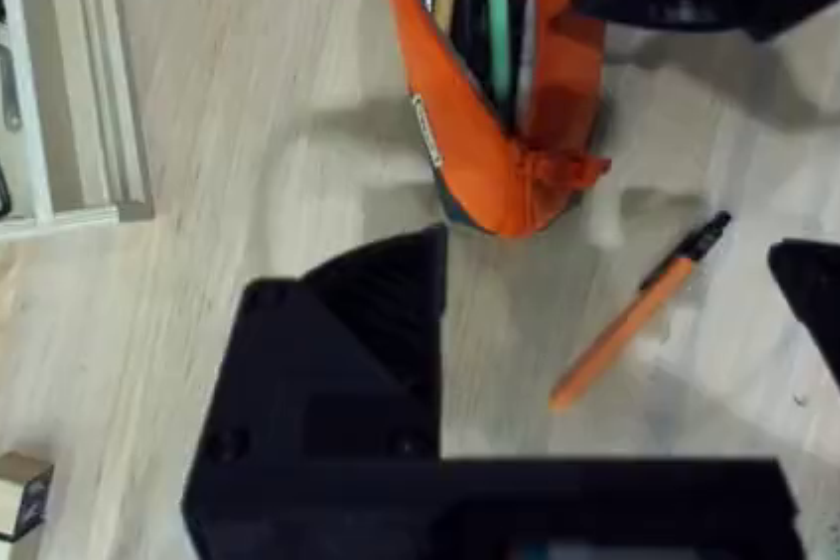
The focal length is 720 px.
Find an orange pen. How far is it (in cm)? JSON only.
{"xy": [666, 279], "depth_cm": 40.3}
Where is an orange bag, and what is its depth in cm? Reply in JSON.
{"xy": [513, 179], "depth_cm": 33.1}
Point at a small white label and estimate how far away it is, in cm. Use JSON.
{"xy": [420, 106], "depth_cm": 35.9}
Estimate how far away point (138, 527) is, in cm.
42.4
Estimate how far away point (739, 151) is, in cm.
40.9
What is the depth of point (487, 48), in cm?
37.4
